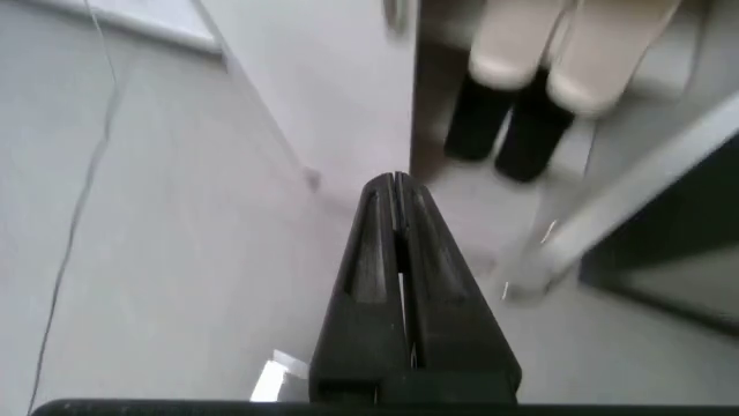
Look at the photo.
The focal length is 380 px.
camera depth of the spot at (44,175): 41 inches
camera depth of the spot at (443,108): 25 inches
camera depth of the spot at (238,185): 37 inches
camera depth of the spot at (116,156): 40 inches
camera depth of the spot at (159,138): 39 inches
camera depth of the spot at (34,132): 43 inches
